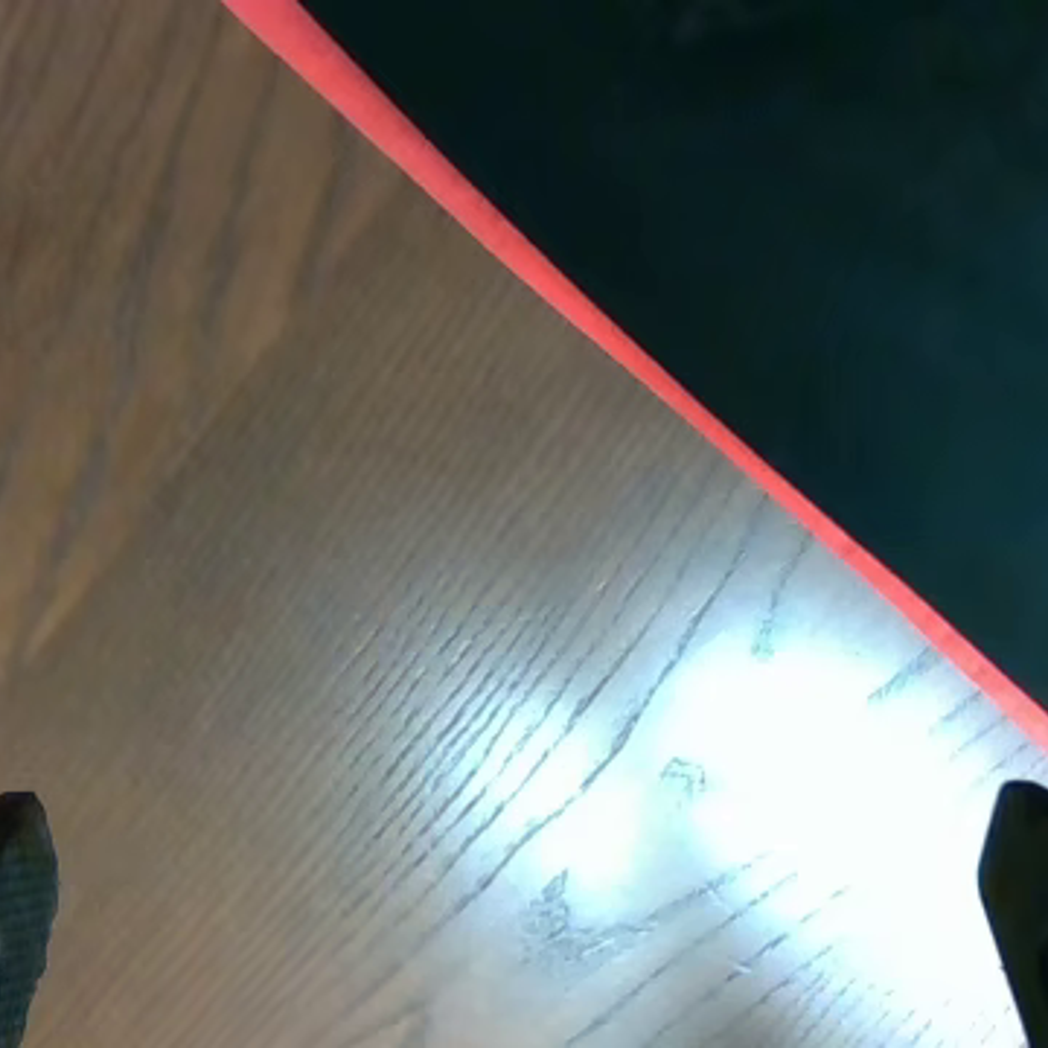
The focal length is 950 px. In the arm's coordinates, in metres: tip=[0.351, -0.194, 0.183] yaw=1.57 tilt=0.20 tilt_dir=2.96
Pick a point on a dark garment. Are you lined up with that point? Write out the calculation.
Dark garment: pixel (1020, 245)
Going straight down, the gripper lands at: (490, 489)
Gap right in the image ≈ 0.148 m
Gap up in the image ≈ 0.071 m
Image right, in the arm's axes = (cos(yaw), sin(yaw)) = (cos(1.57), sin(1.57)) = (0.001, 1.000)
Image up, in the arm's axes = (-sin(yaw), cos(yaw)) = (-1.000, 0.001)
Move = gap right · image right + gap up · image up = 0.148 · (0.001, 1.000) + 0.071 · (-1.000, 0.001) = (-0.071, 0.148) m
Goal = tip + move = (0.351, -0.194) + (-0.071, 0.148) = (0.280, -0.046) m
Distance to move = √((-0.071)² + 0.148²) = 0.164 m
Lined up (within 0.02 m)? 0.164 ≥ 0.02, so no
